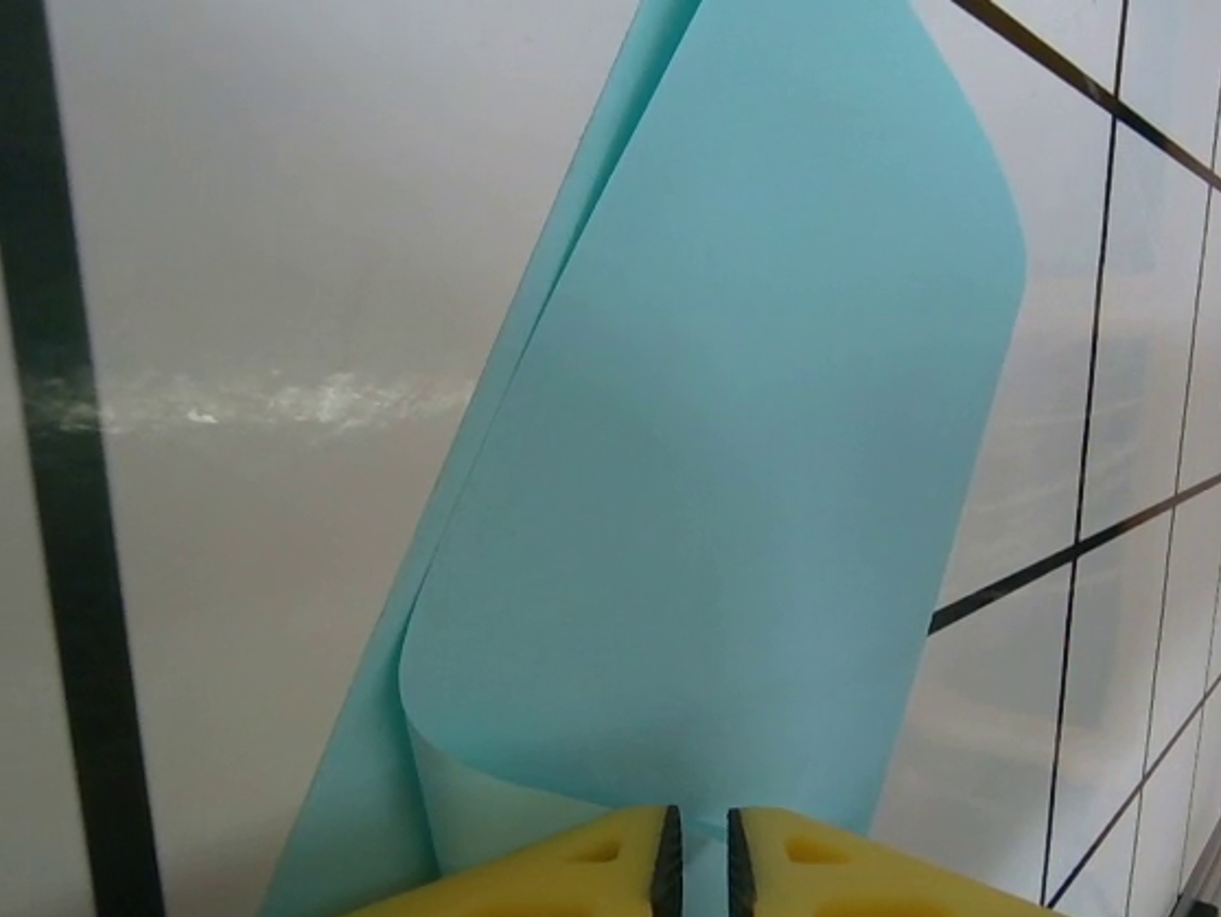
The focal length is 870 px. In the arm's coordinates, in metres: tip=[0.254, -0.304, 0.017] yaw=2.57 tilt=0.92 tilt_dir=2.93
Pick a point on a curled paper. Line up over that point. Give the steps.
Curled paper: at (740, 484)
Where the gripper would land: (641, 817)
Offset right in the image ~ 0.017 m
Offset up in the image ~ 0.036 m
Image right, in the arm's axes = (cos(yaw), sin(yaw)) = (cos(2.57), sin(2.57)) = (-0.841, 0.541)
Image up, in the arm's axes = (-sin(yaw), cos(yaw)) = (-0.541, -0.841)
Move = offset right * image right + offset up * image up = 0.017 * (-0.841, 0.541) + 0.036 * (-0.541, -0.841) = (-0.034, -0.021) m
New position = tip + move = (0.254, -0.304) + (-0.034, -0.021) = (0.220, -0.325) m
Length of the move = sqrt((-0.034)**2 + (-0.021)**2) = 0.040 m
Lined up before moving (within 0.02 m)? 0.040 >= 0.02, so no
